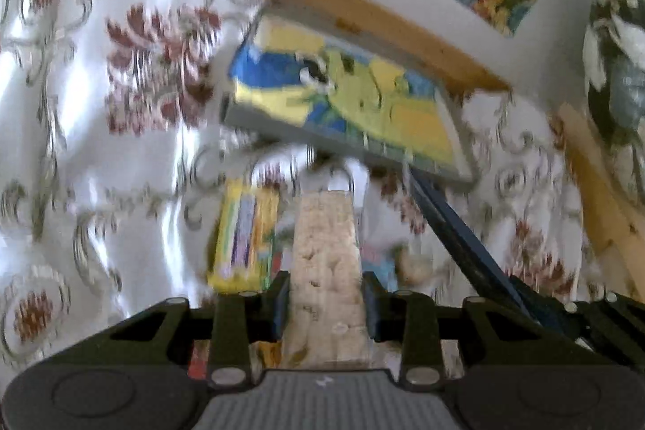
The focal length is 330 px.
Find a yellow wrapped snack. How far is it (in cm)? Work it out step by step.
Location: (243, 242)
Endpoints: (216, 233), (272, 245)
Apparent size = √((272 - 216)² + (245 - 233)²) = 57 px
Physical size ≈ 5.3 cm
Distance = focal length × physical size / apparent size = 330 × 5.3 / 57 = 30.7 cm
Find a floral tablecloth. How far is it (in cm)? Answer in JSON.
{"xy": [78, 113], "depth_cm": 22.1}
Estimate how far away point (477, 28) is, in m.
0.58
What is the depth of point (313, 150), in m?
0.39
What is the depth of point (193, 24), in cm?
33.2
